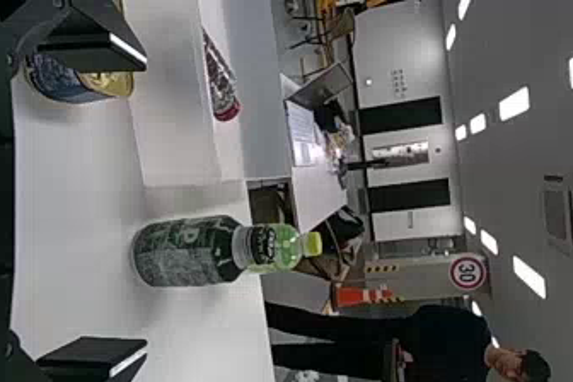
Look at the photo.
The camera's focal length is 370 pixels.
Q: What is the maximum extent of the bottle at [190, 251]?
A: 21.6 cm.
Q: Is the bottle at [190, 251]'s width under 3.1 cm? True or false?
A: False.
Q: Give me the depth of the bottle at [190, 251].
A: 34.9 cm.
